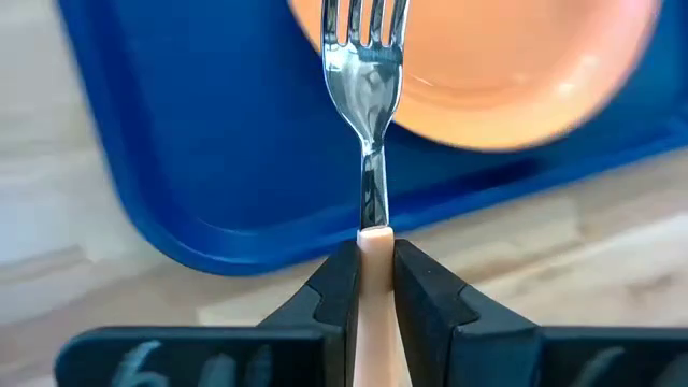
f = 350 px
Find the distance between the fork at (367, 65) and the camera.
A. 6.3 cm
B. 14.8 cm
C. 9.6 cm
C. 9.6 cm
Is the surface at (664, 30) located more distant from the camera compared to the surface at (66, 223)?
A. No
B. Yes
B. Yes
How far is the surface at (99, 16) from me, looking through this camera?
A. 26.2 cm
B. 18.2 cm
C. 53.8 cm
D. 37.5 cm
B. 18.2 cm
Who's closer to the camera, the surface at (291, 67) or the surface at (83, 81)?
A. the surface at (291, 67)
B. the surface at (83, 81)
B. the surface at (83, 81)
